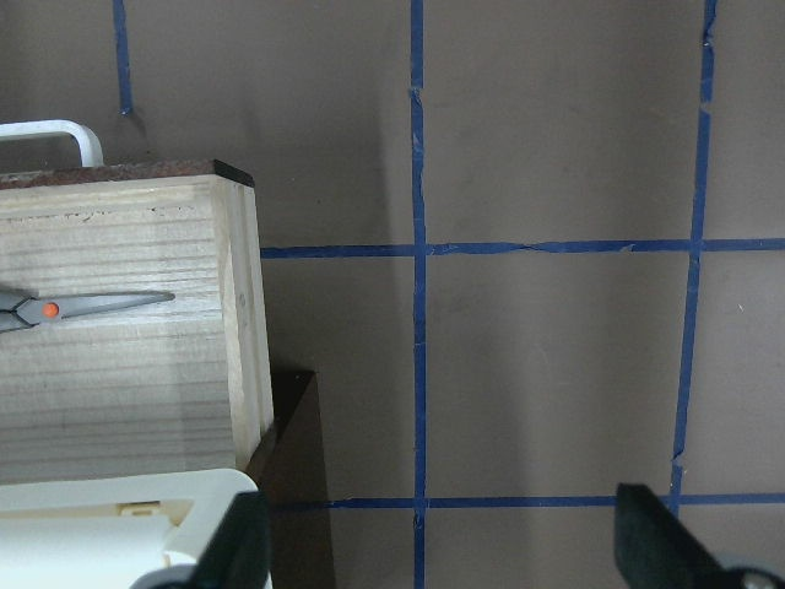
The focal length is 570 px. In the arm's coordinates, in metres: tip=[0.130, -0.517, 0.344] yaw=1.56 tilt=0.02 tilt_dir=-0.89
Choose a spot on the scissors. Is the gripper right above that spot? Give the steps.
Scissors: at (22, 312)
Where the gripper would land: (414, 312)
Gap right in the picture: about -0.266 m
Gap up in the picture: about 0.023 m
Picture right, in the arm's axes = (cos(yaw), sin(yaw)) = (cos(1.56), sin(1.56)) = (0.011, 1.000)
Picture up, in the arm's axes = (-sin(yaw), cos(yaw)) = (-1.000, 0.011)
Move = gap right * picture right + gap up * picture up = -0.266 * (0.011, 1.000) + 0.023 * (-1.000, 0.011) = (-0.026, -0.266) m
Target = tip + move = (0.130, -0.517) + (-0.026, -0.266) = (0.104, -0.783) m
Length of the move = sqrt((-0.026)^2 + (-0.266)^2) = 0.267 m
Lined up (within 0.02 m)? 0.267 >= 0.02, so no
